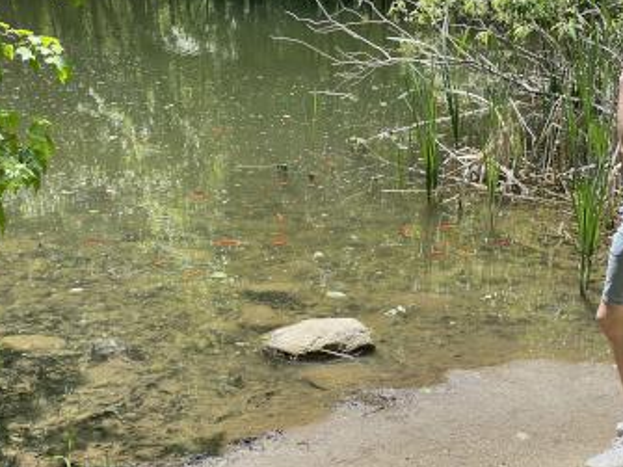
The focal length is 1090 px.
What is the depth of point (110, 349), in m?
5.516
